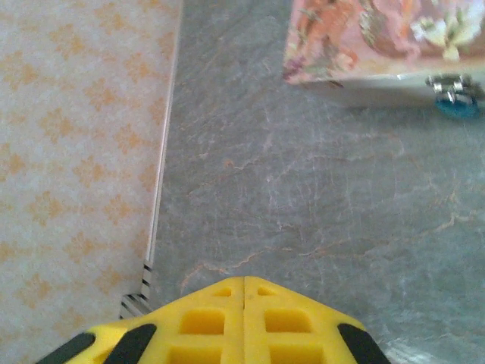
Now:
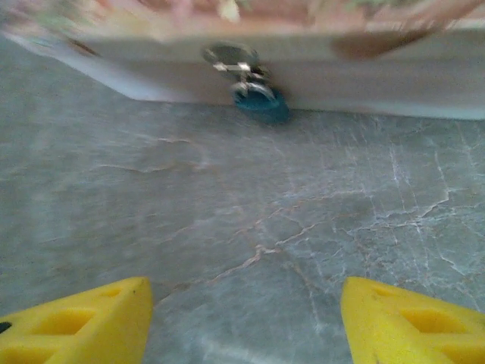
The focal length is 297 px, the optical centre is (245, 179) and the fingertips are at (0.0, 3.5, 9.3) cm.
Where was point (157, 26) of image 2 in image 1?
[393, 68]
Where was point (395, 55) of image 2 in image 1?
out of view
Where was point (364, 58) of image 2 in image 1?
out of view
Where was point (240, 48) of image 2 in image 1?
[458, 76]
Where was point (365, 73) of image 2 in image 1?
out of view
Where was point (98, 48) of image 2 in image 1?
[347, 83]
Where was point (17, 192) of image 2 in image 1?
[253, 175]
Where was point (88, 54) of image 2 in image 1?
[335, 87]
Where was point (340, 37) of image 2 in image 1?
out of view
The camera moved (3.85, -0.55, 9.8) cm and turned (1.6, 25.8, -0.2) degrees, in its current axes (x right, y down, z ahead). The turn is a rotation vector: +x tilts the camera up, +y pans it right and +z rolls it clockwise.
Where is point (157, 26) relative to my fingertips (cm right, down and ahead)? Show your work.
Same point in image 1: (393, 68)
Lens distortion: small
Without the rotation = (393, 68) rotated by (-1.6, -25.8, 0.2) degrees = (248, 89)
Disparity in x = 248 - 157 = 91 px
Pixels from centre = 248 - 245 = 3 px
Depth = (focal length × move right - pixels from centre × move ahead) / disparity = (297 × 3.85 - 3 × 9.8) / 91 = (1143.45 - 29.4) / 91 = 1114.05 / 91 = 12.2 cm
Right of the camera = (x - centre x) × depth / focal length = (157 - 245) × 12.2 / 297 = -3.6 cm
Down from the camera = (y - centre y) × depth / focal length = (26 - 179) × 12.2 / 297 = -6.3 cm
Offset = (right, down, depth) - fingertips = (-3.6, -6.3, 12.2) - (0.0, 3.5, 9.3) = (-3.6, -9.8, 2.9) cm
Between the fingers? no
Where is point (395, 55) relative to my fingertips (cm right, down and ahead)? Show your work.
Same point in image 1: out of view, so can't triangulate
Depth ≈ 9.8 cm
Right of the camera = (x - centre x) × depth / focal length = (395 - 245) × 9.8 / 297 = 4.9 cm
Down from the camera = (y - centre y) × depth / focal length = (55 - 179) × 9.8 / 297 = -4.1 cm
Offset = (right, down, depth) - fingertips = (4.9, -4.1, 9.8) - (0.0, 3.5, 9.3) = (4.9, -7.6, 0.5) cm
Between the fingers? no
